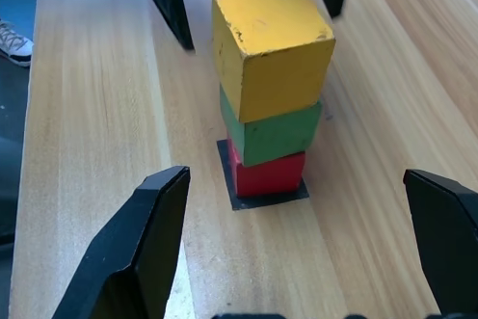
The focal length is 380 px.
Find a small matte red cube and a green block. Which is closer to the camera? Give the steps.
Small matte red cube: pixel (278, 176), depth ≈ 22.4 cm
Green block: pixel (267, 139), depth ≈ 18.7 cm
Comparison: 18.7 < 22.4
Closer to the camera: green block
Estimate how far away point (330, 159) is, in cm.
25.7
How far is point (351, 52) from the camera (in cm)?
31.6
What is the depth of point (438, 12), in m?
0.35
